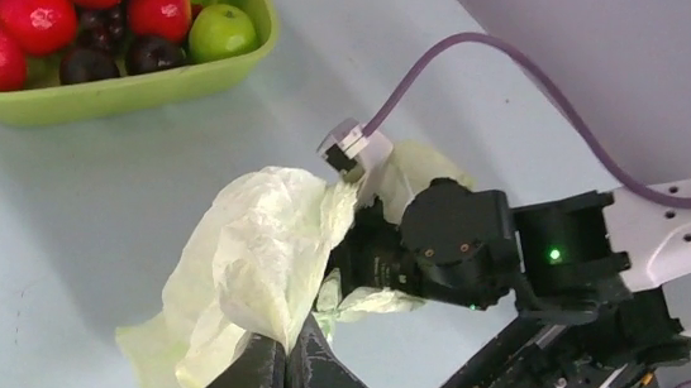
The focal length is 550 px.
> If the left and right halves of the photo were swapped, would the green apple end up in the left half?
no
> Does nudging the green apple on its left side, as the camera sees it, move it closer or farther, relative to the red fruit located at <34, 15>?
farther
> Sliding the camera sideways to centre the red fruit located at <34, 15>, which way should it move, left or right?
left
